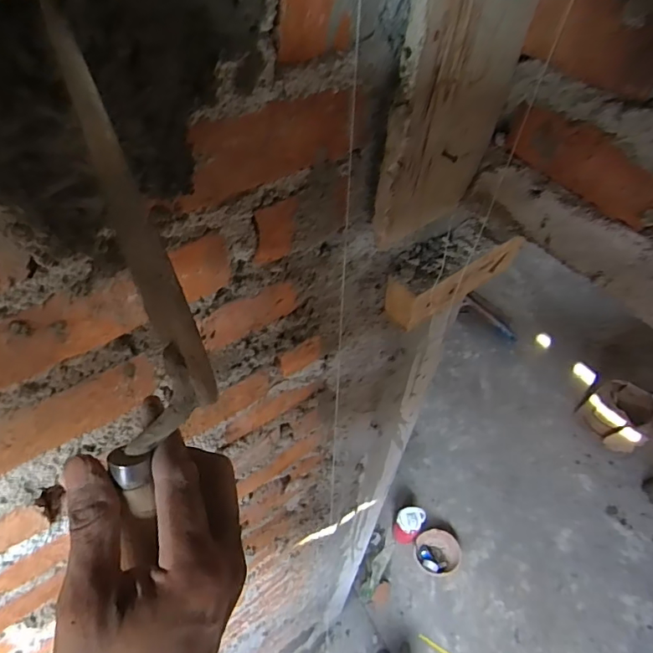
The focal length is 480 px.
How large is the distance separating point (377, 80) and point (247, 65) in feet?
0.34

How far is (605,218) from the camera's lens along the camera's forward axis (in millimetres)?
368

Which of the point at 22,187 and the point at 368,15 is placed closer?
the point at 22,187

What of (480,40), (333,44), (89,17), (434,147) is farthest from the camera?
(434,147)

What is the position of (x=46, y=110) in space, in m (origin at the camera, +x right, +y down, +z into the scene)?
(-0.114, -0.088, 0.193)

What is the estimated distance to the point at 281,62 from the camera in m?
0.27

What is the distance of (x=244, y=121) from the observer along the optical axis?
0.28 m

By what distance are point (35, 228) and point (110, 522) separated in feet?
0.49

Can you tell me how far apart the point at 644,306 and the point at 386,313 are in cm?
25.9

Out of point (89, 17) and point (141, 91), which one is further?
point (141, 91)

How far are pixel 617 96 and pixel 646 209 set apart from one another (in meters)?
0.08

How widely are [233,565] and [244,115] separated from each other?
0.24 m

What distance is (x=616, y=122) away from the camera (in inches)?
12.95

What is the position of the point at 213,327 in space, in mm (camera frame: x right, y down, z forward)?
(-95, 1, 400)

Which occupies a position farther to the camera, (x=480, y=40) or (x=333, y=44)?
(x=480, y=40)

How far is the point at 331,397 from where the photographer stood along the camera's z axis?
2.005 feet

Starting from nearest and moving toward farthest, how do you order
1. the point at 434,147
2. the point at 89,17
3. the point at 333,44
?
the point at 89,17
the point at 333,44
the point at 434,147

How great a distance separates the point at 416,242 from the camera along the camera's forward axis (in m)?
0.50

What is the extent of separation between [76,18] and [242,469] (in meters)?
0.50

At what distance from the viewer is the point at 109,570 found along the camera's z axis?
208 mm

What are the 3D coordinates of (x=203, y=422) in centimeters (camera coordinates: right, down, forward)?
(-11.8, 9.3, 46.0)

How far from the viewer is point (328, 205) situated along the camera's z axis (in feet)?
1.23

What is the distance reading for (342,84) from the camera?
12.07 inches
